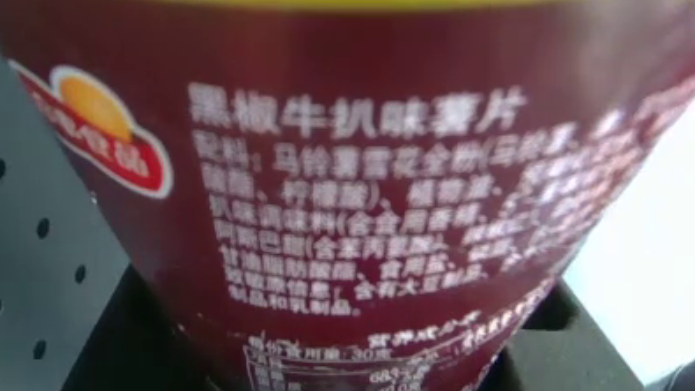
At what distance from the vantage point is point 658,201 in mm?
298

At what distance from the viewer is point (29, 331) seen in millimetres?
139

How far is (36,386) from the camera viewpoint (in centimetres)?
14.5

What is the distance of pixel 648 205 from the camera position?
296mm

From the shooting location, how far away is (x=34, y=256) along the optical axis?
137mm

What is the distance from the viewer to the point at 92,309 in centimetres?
16.6

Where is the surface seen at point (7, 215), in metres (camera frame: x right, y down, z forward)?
(-0.080, 0.005, 0.126)

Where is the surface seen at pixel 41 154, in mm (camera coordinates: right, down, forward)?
(-77, -10, 136)

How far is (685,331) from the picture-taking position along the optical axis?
0.251 m

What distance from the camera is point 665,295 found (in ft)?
0.861

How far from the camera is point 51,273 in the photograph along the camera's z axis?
0.145 meters

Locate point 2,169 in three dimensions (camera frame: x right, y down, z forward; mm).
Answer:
(-80, -6, 124)
